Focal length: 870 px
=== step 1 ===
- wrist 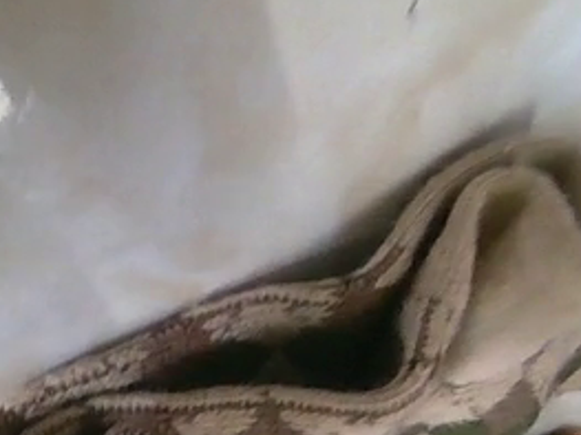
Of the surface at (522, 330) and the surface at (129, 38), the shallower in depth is the surface at (129, 38).
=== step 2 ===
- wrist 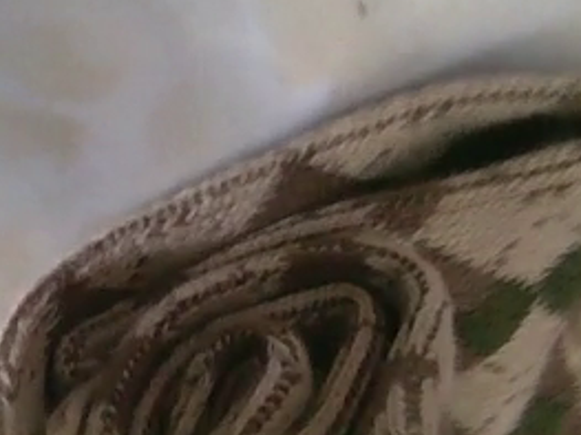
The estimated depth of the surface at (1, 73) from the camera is 0.086 meters.
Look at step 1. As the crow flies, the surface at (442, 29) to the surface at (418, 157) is 0.024 meters.
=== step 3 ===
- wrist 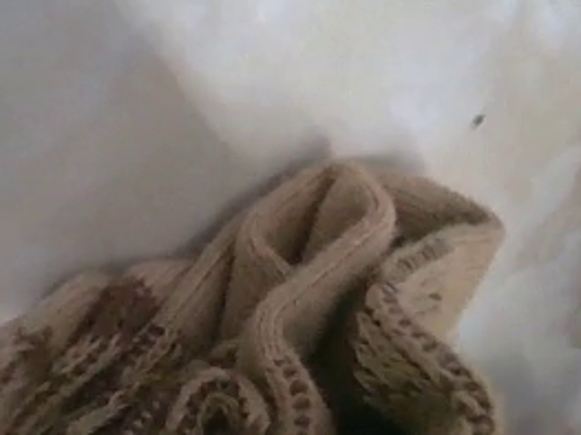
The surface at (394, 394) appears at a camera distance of 0.084 meters.
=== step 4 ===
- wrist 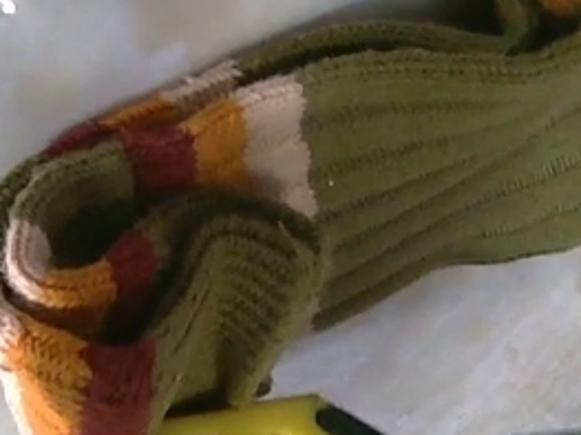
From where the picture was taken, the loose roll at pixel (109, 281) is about 0.105 meters away.
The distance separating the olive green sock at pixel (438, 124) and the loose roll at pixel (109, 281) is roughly 0.064 meters.
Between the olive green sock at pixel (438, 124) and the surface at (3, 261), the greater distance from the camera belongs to the olive green sock at pixel (438, 124).
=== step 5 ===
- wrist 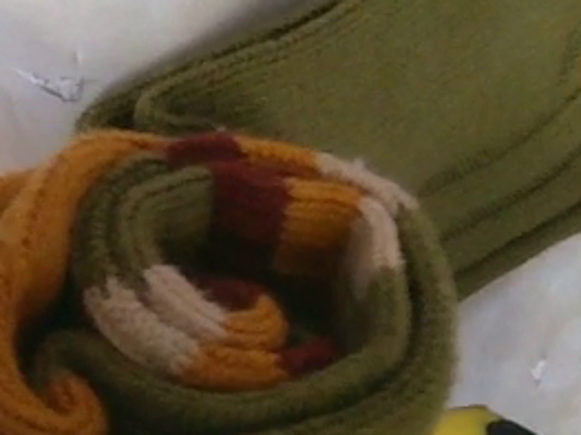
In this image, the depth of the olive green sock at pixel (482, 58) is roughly 0.144 meters.
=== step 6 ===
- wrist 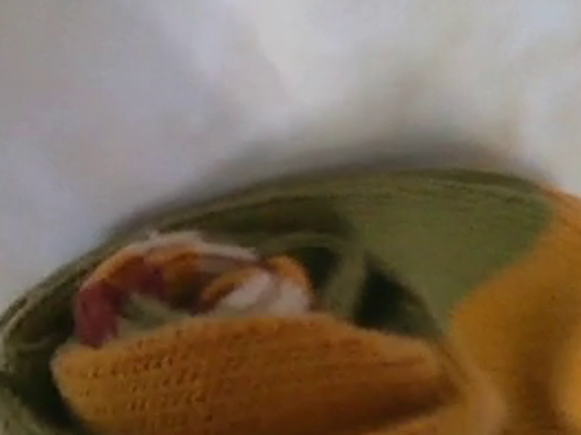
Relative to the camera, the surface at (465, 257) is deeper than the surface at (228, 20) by 0.040 meters.
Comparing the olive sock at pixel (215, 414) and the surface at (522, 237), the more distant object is the surface at (522, 237).
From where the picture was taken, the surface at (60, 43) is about 0.098 meters away.
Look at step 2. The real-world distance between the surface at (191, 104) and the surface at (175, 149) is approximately 0.006 meters.
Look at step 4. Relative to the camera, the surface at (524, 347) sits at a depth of 0.327 meters.
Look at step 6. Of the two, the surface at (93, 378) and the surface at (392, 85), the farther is the surface at (392, 85).
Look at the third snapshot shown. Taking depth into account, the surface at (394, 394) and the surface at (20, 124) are 0.042 meters apart.
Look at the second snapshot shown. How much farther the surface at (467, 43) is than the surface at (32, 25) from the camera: 0.030 meters.
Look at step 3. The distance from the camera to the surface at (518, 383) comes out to 0.179 meters.
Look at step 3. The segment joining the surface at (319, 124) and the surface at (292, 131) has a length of 0.004 meters.
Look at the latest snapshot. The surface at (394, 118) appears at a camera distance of 0.139 meters.
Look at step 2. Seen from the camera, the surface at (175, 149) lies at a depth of 0.102 meters.
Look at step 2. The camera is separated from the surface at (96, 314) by 0.100 meters.
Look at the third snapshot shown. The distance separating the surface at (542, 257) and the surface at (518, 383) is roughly 0.036 meters.
